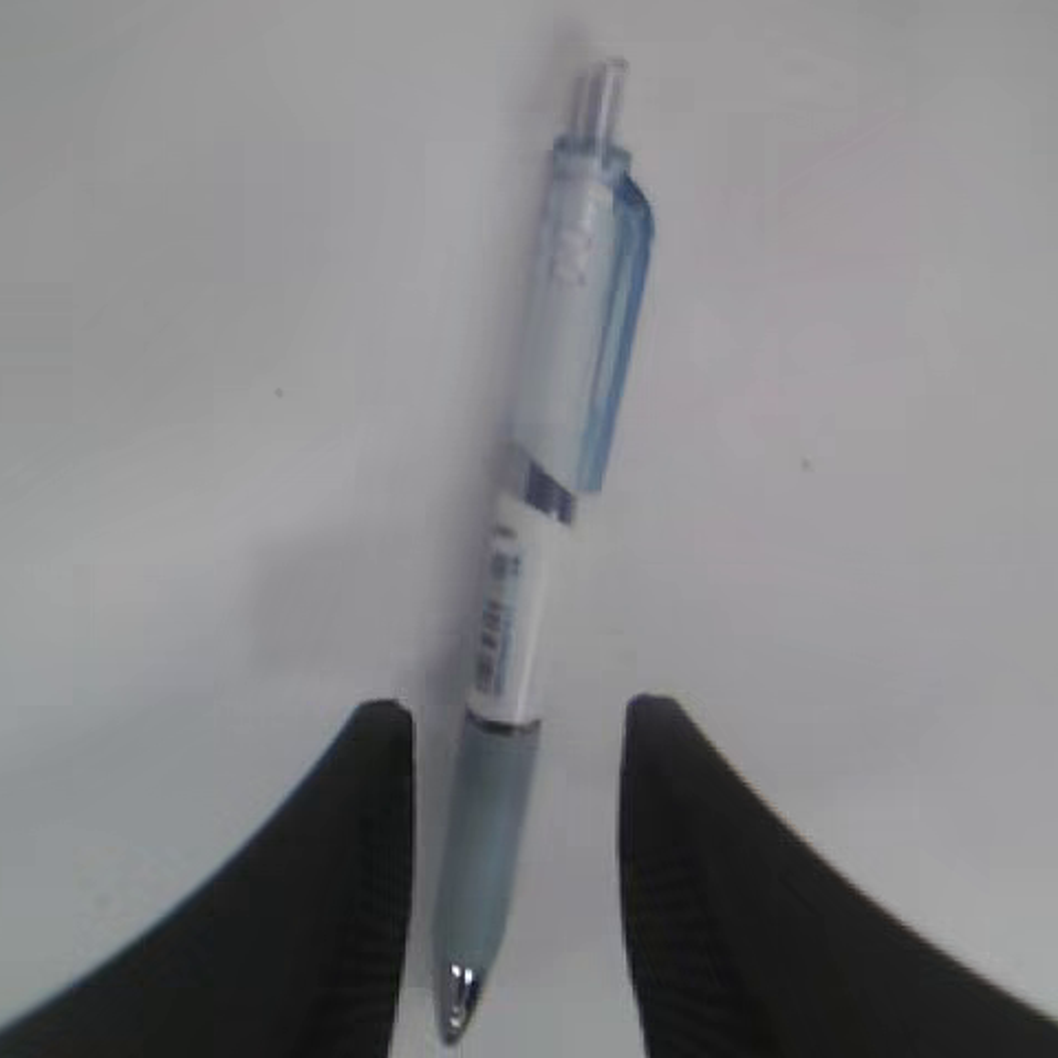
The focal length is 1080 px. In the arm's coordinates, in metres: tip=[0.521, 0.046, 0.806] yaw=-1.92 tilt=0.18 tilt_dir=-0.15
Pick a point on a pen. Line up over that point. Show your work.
Pen: pixel (519, 660)
Going straight down, the gripper lands at: (522, 663)
Gap right in the image ≈ 0.000 m
Gap up in the image ≈ 0.001 m
Image right, in the arm's axes = (cos(yaw), sin(yaw)) = (cos(-1.92), sin(-1.92)) = (-0.342, -0.940)
Image up, in the arm's axes = (-sin(yaw), cos(yaw)) = (0.940, -0.342)
Move = gap right × image right + gap up × image up = 0.000 × (-0.342, -0.940) + 0.001 × (0.940, -0.342) = (0.001, 0.000) m
New position = tip + move = (0.521, 0.046) + (0.001, 0.000) = (0.522, 0.046) m
Distance to move = √(0.001² + 0.000²) = 0.001 m
Lined up before moving (within 0.02 m)? 0.001 < 0.02, so yes
